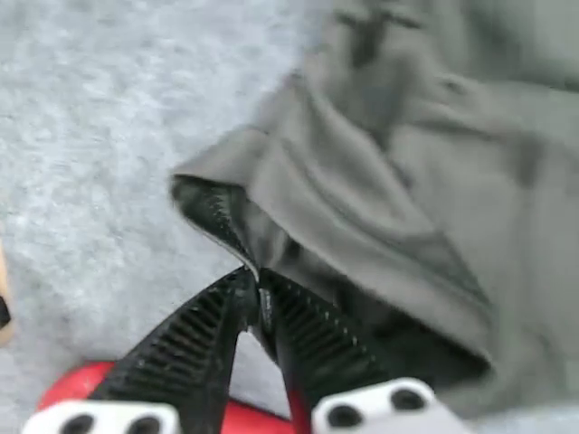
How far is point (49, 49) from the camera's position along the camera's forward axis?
127mm

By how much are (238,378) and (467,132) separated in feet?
0.46

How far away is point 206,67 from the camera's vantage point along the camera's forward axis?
0.405ft

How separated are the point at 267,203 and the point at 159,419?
7.0 centimetres

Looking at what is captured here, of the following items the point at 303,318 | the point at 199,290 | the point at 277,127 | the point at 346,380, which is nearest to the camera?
the point at 346,380

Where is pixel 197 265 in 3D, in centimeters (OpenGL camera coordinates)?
(-3.4, -2.1, -16.0)

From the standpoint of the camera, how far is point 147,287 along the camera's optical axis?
0.550 feet

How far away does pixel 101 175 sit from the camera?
0.14 m

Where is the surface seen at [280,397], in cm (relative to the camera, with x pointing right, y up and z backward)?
(-0.2, -8.6, -19.1)

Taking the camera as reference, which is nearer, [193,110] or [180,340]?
[180,340]

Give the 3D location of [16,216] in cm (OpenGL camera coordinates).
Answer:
(-10.2, -0.2, -15.8)

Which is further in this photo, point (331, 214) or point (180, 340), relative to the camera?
point (331, 214)

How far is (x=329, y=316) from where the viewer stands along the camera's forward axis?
103 mm

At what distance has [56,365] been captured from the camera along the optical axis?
0.20m

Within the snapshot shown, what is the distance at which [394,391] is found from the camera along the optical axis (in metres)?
0.08

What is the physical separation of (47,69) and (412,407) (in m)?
0.14

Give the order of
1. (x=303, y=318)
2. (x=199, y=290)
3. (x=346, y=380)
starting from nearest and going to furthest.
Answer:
1. (x=346, y=380)
2. (x=303, y=318)
3. (x=199, y=290)

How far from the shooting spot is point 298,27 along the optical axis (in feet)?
0.38

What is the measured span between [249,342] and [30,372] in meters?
0.12

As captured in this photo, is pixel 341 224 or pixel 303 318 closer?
pixel 303 318

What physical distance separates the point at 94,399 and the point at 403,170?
3.84 inches

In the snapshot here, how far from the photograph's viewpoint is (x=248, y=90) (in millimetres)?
126
